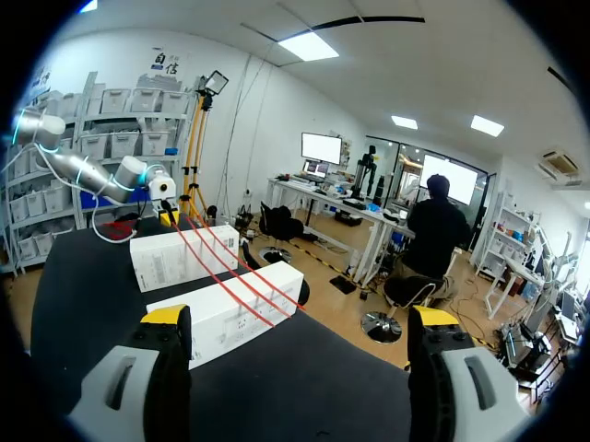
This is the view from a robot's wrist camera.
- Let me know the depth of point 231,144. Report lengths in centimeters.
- Measured from the camera, point 231,144 is 247 centimeters away.
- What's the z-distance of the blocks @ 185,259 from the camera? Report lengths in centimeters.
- In camera coordinates, the blocks @ 185,259 has a depth of 39 centimeters.
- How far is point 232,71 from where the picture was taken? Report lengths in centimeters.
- The depth of point 232,71 is 194 centimeters.
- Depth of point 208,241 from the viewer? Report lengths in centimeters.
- The distance between the lens and point 208,241 is 42 centimeters.
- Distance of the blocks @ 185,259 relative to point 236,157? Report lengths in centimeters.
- distance from point 236,157 to the blocks @ 185,259 is roughly 257 centimeters
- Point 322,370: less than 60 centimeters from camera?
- yes
